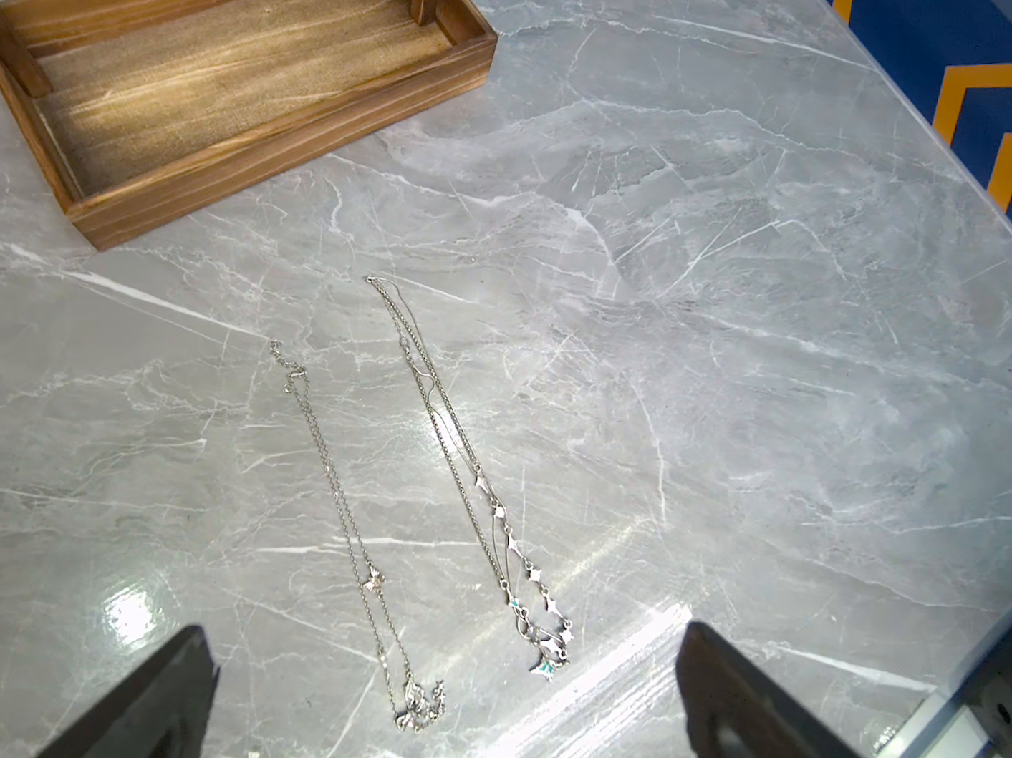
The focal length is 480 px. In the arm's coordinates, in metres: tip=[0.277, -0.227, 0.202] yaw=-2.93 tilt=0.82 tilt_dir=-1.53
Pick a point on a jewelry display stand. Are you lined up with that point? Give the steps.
Jewelry display stand: at (183, 74)
Spot straight below the gripper: (389, 588)
Offset right in the image ≈ -0.156 m
Offset up in the image ≈ 0.317 m
Image right, in the arm's axes = (cos(yaw), sin(yaw)) = (cos(-2.93), sin(-2.93)) = (-0.978, -0.210)
Image up, in the arm's axes = (-sin(yaw), cos(yaw)) = (0.210, -0.978)
Move = offset right · image right + offset up · image up = -0.156 · (-0.978, -0.210) + 0.317 · (0.210, -0.978) = (0.219, -0.277) m
New position = tip + move = (0.277, -0.227) + (0.219, -0.277) = (0.496, -0.504) m
Length of the move = √(0.219² + (-0.277)²) = 0.353 m
Lined up (within 0.02 m)? 0.353 ≥ 0.02, so no
